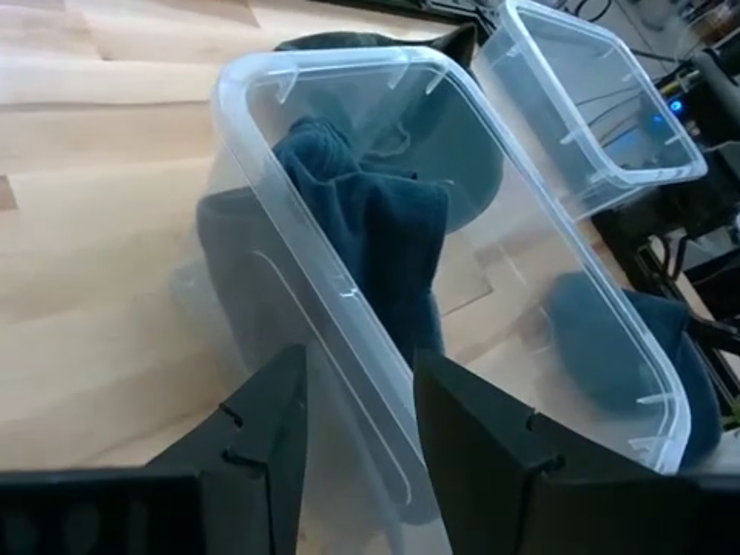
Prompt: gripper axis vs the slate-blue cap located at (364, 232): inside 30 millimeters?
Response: yep

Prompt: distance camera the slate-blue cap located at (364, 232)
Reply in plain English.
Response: Measured from the camera, the slate-blue cap located at (364, 232) is 186 millimeters away.

